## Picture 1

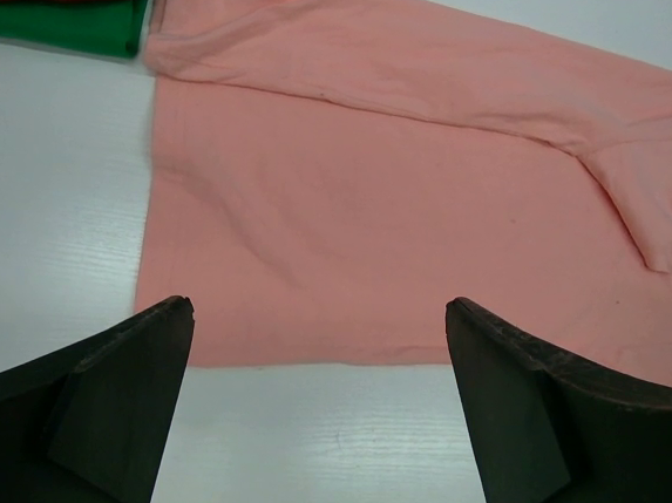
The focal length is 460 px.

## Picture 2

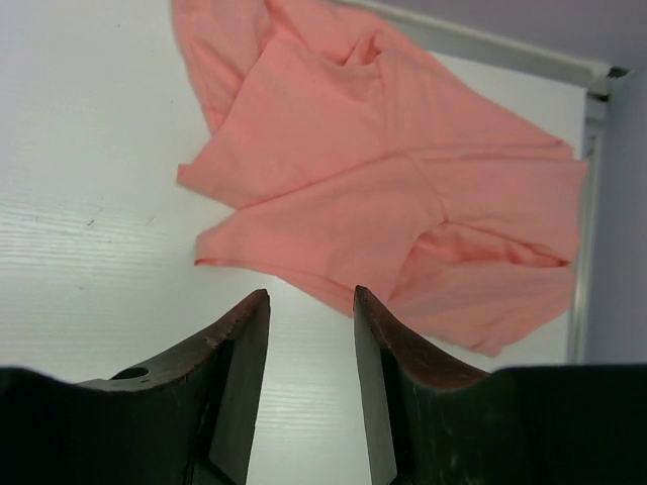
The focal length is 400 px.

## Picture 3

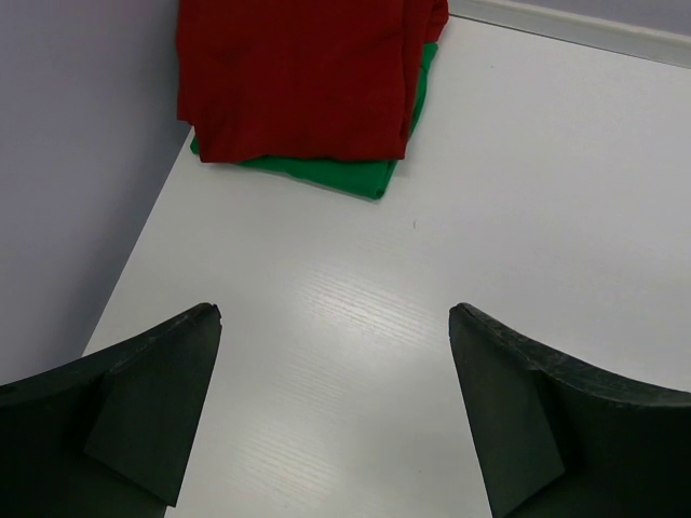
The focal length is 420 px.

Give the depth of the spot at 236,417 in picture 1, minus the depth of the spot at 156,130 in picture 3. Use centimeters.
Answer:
-12.3 cm
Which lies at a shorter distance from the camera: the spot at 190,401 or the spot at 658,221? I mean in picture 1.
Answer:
The spot at 190,401
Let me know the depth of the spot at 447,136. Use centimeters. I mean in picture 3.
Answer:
43.9 cm
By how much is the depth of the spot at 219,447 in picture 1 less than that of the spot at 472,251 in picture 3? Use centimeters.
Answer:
6.3 cm
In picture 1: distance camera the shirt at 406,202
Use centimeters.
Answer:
39.9 cm
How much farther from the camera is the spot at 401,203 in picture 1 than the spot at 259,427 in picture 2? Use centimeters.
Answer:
6.4 cm
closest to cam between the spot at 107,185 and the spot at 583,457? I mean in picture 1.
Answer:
The spot at 583,457
